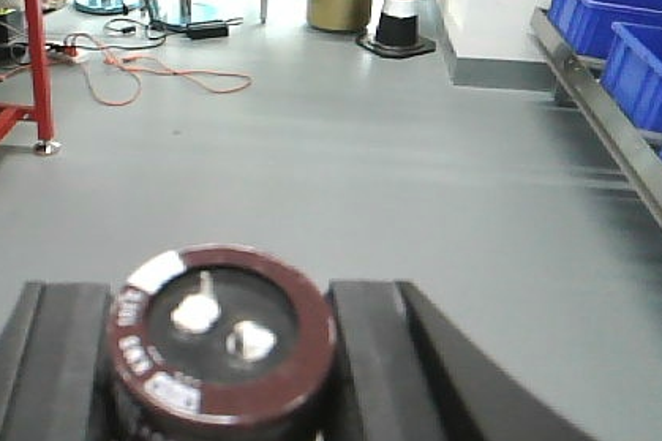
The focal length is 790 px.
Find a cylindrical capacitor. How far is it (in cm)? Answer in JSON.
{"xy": [220, 329], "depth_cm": 9.8}
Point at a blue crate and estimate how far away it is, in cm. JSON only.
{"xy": [654, 64], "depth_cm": 171.3}
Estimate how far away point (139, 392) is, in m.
0.091
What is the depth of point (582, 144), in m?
2.372
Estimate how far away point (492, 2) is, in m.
2.598
